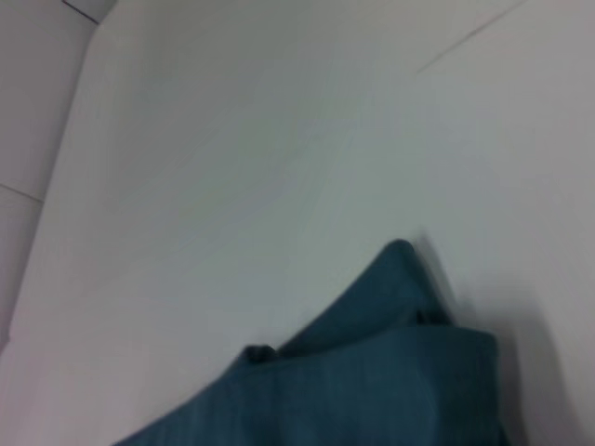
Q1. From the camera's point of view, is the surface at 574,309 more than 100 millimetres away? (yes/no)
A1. Yes

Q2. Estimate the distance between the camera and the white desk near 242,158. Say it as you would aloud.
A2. Four hundred fifty-one millimetres

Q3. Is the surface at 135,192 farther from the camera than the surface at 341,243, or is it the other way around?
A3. The surface at 135,192

